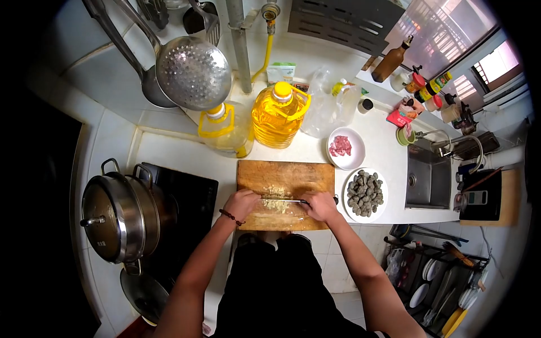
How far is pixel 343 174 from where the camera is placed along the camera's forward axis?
0.719 m

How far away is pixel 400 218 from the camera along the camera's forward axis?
68.8cm

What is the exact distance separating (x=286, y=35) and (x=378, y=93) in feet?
1.904

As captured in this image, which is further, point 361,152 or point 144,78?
point 361,152

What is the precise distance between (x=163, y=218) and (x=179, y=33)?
1.669 feet

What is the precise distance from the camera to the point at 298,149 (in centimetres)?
72.6

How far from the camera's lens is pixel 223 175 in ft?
2.243

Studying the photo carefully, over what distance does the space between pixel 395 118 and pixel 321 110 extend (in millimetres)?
473

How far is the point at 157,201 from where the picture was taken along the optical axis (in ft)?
1.468

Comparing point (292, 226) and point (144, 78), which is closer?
point (144, 78)

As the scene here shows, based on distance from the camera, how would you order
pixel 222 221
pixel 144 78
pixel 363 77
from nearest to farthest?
pixel 144 78 → pixel 222 221 → pixel 363 77

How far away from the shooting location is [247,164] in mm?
670

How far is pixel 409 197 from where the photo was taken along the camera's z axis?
0.970 meters

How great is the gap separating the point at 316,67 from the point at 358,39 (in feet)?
0.923

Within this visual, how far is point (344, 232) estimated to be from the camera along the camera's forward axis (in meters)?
0.430

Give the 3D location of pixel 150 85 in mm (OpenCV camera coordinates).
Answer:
(-216, -138, 218)

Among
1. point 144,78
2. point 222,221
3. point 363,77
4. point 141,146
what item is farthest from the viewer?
point 141,146

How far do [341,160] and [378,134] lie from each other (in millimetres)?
276

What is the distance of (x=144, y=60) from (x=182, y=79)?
3.58 inches

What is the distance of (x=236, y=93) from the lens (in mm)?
734

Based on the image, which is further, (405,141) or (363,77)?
(405,141)

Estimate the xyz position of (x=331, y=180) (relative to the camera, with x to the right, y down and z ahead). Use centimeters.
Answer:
(23.1, 6.1, 68.3)

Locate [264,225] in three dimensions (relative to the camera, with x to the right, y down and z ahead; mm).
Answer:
(-40, 234, 645)
